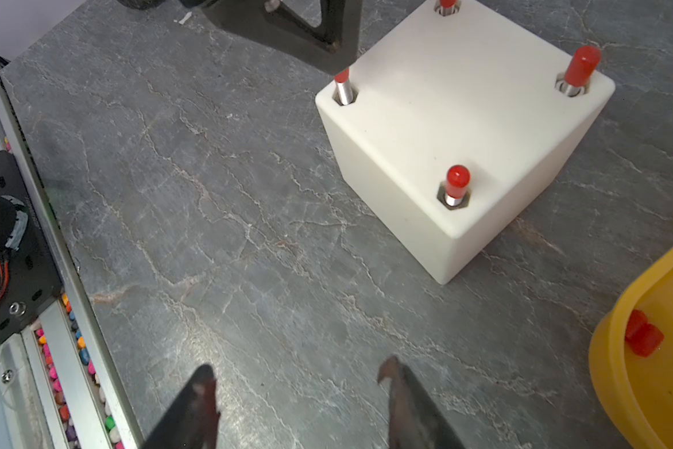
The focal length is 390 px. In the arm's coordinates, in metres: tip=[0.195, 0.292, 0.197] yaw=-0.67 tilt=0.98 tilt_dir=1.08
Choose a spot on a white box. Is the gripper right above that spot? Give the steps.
White box: at (457, 96)
Going straight down, the gripper lands at: (372, 394)
Error right in the image ~ 0.065 m
Error up in the image ~ 0.128 m
Image right, in the arm's axes = (cos(yaw), sin(yaw)) = (cos(-0.67), sin(-0.67)) = (0.784, -0.621)
Image up, in the arm's axes = (-sin(yaw), cos(yaw)) = (0.621, 0.784)
Move = error right * image right + error up * image up = 0.065 * (0.784, -0.621) + 0.128 * (0.621, 0.784) = (0.130, 0.060) m
Target = tip + move = (0.195, 0.292) + (0.130, 0.060) = (0.325, 0.352) m
Distance to move = sqrt(0.130**2 + 0.060**2) = 0.143 m
Lined up (within 0.02 m)? 0.143 >= 0.02, so no
